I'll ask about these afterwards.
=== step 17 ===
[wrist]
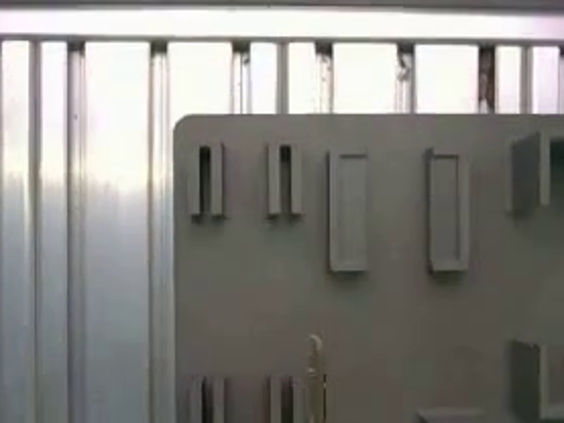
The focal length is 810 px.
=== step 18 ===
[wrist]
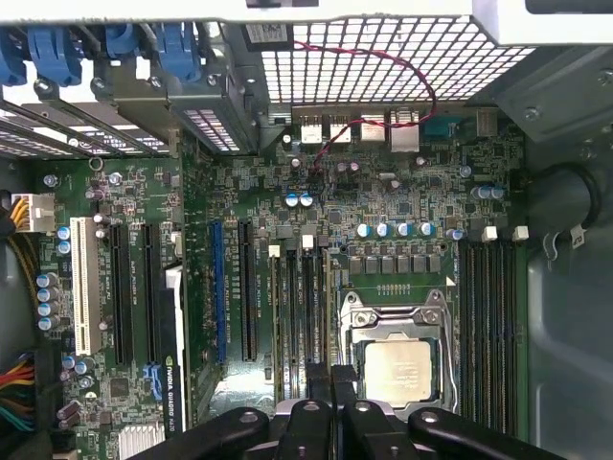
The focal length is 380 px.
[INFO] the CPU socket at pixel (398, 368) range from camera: 245 millimeters.
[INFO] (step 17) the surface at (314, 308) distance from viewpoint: 383 millimeters.
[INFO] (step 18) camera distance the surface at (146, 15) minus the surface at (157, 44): -28 millimeters.
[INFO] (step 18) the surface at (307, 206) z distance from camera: 248 millimeters.
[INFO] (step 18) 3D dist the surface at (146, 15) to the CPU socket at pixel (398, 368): 229 millimeters.
